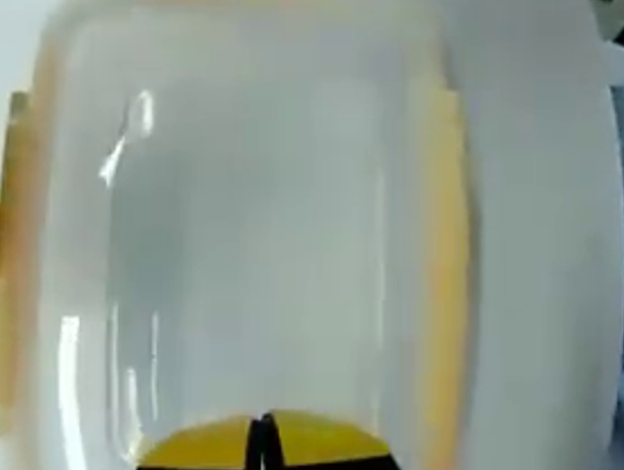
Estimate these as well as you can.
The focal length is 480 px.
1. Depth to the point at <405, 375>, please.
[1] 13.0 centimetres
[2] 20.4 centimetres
[2]
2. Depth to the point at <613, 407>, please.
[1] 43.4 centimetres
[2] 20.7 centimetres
[2]
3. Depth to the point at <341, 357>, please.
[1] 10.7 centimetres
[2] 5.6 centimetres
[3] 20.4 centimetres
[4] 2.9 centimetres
[3]
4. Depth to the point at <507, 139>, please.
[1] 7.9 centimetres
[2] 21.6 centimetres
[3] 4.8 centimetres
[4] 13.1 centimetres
[2]
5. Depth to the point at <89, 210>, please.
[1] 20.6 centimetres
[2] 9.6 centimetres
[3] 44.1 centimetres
[1]
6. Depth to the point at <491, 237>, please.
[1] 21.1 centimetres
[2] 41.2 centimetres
[1]
